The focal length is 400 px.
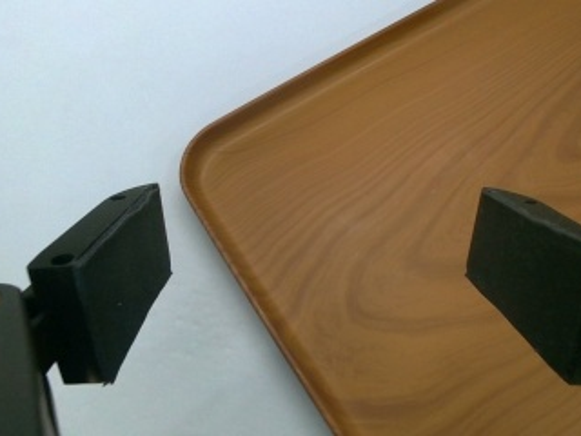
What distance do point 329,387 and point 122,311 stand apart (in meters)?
0.11

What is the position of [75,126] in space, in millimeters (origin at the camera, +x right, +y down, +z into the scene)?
(-133, -57, 243)

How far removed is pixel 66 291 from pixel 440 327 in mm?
155

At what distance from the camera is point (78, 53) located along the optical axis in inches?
10.67

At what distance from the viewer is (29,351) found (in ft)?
0.19

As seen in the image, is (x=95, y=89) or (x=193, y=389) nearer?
(x=193, y=389)

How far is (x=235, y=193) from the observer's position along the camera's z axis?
21.3cm

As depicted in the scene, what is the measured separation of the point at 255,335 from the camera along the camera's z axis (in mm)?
182

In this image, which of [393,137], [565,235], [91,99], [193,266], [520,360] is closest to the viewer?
[565,235]

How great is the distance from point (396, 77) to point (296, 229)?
11.8 cm

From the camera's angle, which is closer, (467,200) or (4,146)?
(467,200)

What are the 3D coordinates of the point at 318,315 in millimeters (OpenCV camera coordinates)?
(13, 45, 182)

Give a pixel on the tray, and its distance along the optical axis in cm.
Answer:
[416,198], 20.4 cm

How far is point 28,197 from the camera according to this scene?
0.732 feet

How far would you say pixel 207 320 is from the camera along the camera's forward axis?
186mm

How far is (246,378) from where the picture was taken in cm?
17.4

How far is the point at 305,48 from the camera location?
26.0cm

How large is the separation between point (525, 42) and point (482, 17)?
0.03m
